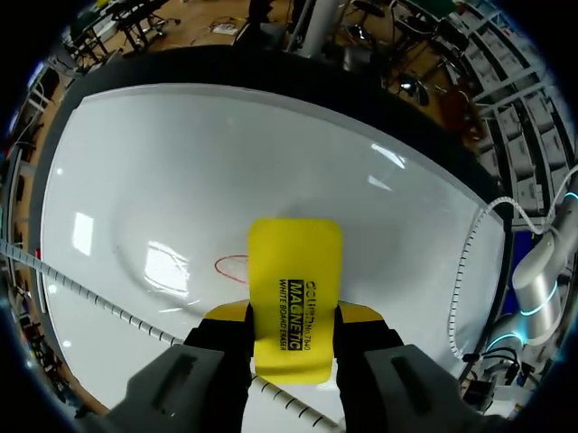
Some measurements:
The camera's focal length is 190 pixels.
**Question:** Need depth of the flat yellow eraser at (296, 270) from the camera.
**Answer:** It's 8.9 centimetres away.

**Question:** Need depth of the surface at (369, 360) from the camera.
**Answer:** It's 4.6 centimetres away.

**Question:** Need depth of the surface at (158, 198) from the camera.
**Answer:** It's 13.2 centimetres away.

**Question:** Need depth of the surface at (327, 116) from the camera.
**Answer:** It's 15.7 centimetres away.

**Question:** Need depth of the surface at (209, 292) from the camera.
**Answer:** It's 13.6 centimetres away.

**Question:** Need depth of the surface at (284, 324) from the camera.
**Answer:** It's 8.7 centimetres away.

